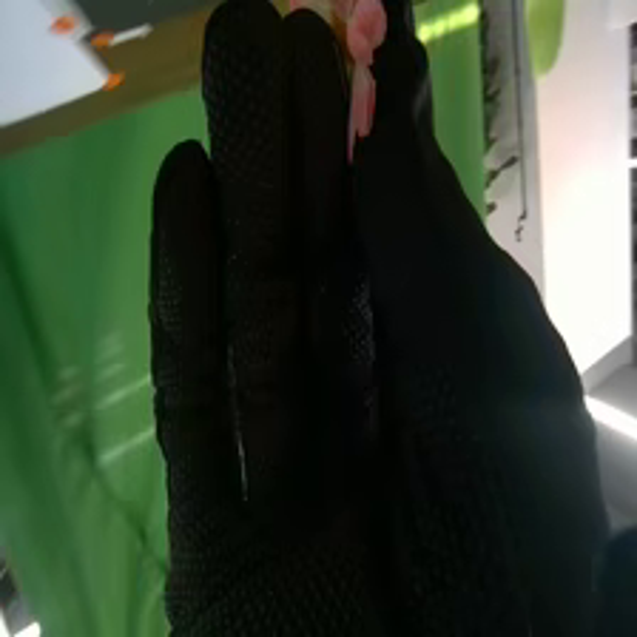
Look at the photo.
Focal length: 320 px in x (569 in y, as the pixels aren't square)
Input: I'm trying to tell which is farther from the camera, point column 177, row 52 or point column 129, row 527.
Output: point column 129, row 527
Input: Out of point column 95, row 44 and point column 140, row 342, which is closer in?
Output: point column 95, row 44
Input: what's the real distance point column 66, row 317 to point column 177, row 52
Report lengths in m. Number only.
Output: 1.002
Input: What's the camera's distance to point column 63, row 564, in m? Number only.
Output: 1.065
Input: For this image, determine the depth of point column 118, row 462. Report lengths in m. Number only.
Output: 1.099
